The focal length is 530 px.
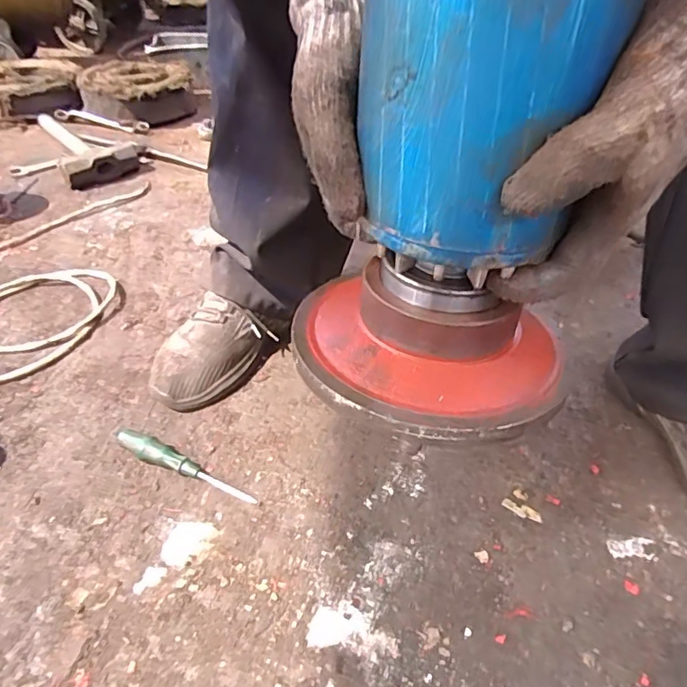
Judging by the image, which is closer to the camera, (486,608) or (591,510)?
(486,608)

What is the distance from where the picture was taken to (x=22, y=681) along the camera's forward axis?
1.189 feet

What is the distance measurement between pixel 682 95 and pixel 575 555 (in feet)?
1.163

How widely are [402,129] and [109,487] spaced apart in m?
0.418

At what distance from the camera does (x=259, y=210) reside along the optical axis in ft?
1.823

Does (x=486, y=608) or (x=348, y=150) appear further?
(x=486, y=608)

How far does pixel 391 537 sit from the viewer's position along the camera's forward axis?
45.5 cm

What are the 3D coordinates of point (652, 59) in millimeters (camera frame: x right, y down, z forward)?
(137, -123, 247)

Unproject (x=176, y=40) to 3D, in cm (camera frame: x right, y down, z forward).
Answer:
(-42.2, -75.5, 145.6)

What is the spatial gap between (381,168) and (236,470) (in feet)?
1.098

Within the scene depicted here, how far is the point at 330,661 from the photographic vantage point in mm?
373

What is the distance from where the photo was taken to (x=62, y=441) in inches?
21.48

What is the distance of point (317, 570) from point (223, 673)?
107 millimetres

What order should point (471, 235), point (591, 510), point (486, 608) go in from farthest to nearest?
point (591, 510)
point (486, 608)
point (471, 235)

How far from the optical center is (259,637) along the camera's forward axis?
0.387 meters

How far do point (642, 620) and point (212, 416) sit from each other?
0.446 meters

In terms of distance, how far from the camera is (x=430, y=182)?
10.93 inches

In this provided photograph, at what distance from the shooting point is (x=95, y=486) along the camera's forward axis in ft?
1.643

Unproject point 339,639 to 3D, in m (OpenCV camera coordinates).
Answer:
(-0.003, 0.233, 0.387)

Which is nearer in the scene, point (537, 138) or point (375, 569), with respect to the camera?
point (537, 138)

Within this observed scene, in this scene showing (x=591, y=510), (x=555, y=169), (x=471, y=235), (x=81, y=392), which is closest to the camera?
(x=555, y=169)

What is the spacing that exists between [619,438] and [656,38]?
1.333 ft

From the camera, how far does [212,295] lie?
0.636 metres
